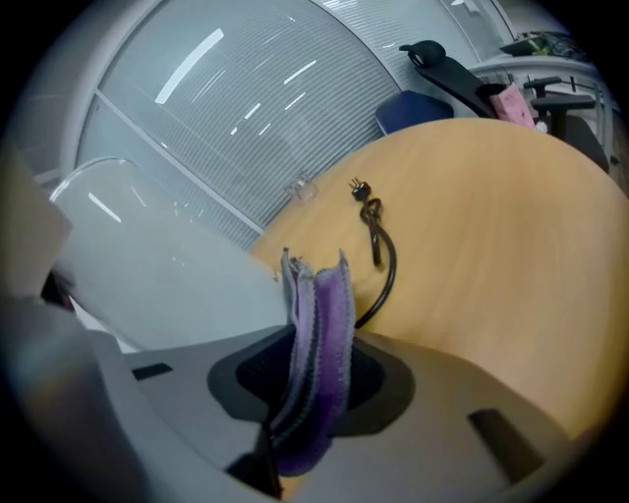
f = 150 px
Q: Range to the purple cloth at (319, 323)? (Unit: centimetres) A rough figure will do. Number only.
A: 8
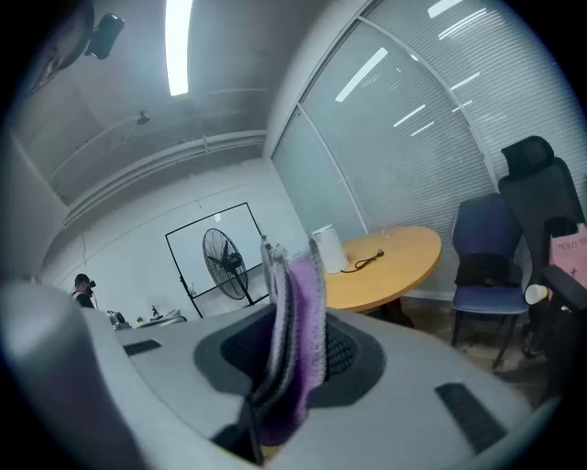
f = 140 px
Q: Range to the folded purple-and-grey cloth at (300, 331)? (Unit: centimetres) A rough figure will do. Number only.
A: 8
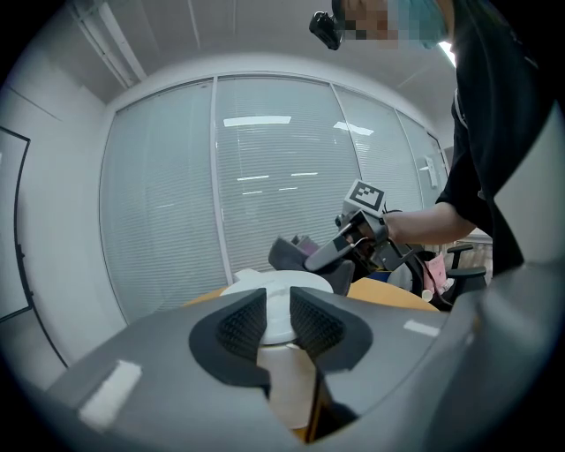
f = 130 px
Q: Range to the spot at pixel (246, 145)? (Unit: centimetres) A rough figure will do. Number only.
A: 79
